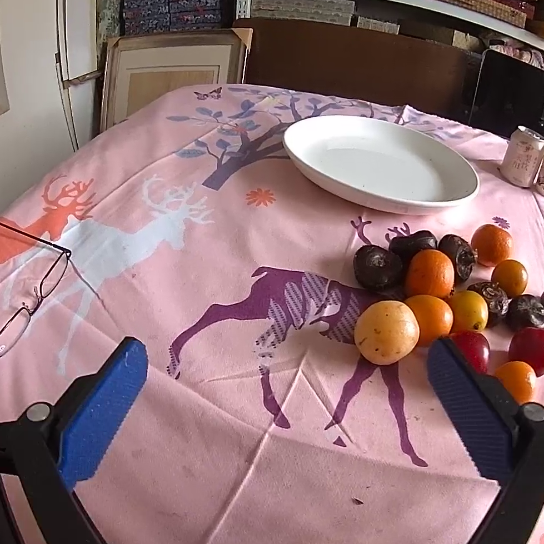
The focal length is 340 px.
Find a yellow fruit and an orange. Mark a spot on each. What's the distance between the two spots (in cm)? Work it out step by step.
Yellow fruit: at (388, 332), depth ≈ 19.8 cm
Orange: at (430, 272), depth ≈ 23.9 cm
Offset in the image plane ≈ 5.6 cm
Depth offset = 23.9 - 19.8 = 4.1 cm
Total distance = √(offset in the image plane² + depth offset²) = √(5.6² + 4.1²) = 6.9 cm
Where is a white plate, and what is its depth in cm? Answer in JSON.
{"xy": [369, 161], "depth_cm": 45.6}
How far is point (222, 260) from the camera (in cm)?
28.6
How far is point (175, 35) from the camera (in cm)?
112.8
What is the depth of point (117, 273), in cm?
26.0
